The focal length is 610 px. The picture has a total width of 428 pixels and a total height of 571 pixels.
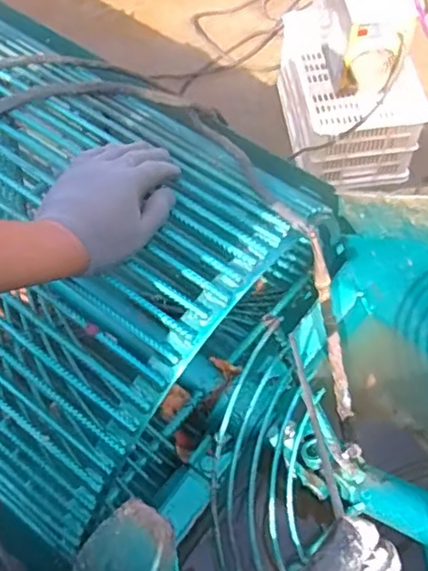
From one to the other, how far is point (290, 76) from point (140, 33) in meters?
0.60

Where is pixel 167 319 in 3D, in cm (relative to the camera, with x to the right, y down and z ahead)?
(-4.2, 3.0, 53.9)

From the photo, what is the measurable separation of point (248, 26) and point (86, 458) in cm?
196.1

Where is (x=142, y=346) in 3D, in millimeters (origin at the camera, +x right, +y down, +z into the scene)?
(-63, 54, 538)

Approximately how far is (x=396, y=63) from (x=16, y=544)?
134.2 centimetres

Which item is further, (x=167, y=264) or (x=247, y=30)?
(x=247, y=30)

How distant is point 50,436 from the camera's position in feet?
1.85

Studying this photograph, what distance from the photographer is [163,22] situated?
87.18 inches

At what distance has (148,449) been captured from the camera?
705mm

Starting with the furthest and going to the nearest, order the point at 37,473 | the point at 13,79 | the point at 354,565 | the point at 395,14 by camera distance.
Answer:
the point at 395,14 → the point at 13,79 → the point at 37,473 → the point at 354,565

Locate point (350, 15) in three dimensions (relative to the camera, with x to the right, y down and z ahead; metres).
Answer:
(0.322, -0.639, 1.476)

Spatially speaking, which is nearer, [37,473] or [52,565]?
[37,473]

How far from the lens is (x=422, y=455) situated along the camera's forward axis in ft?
3.83

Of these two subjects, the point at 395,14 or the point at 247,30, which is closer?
the point at 395,14

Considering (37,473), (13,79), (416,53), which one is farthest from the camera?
(416,53)

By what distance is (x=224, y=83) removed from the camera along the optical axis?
6.736ft

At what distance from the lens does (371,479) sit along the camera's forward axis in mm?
655

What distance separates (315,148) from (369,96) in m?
0.19

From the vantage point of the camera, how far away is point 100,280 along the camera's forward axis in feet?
1.79

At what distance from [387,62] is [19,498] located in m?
1.34

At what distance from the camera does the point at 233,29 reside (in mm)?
2170

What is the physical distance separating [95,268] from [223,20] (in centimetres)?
191.7

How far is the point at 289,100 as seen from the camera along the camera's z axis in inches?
77.76
